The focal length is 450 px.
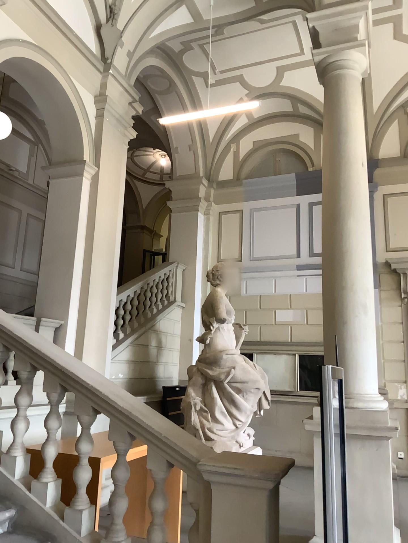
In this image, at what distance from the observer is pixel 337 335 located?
4840mm

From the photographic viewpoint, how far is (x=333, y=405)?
9.15 feet

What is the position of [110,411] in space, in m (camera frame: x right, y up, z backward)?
(-0.57, -0.89, -2.78)

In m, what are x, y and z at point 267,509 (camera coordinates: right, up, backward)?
(0.34, -1.27, -2.36)

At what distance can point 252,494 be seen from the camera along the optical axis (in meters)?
2.32

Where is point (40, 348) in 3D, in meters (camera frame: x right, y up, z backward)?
(-1.10, -0.56, -3.08)

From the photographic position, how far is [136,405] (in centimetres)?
275

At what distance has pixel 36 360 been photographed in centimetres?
306

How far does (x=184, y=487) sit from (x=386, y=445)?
262 cm

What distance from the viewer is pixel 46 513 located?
2928 mm

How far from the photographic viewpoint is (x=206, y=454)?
2.41 metres

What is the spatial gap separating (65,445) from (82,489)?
0.80 meters

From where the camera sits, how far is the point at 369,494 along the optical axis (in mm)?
4223

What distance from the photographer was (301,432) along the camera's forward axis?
466 centimetres
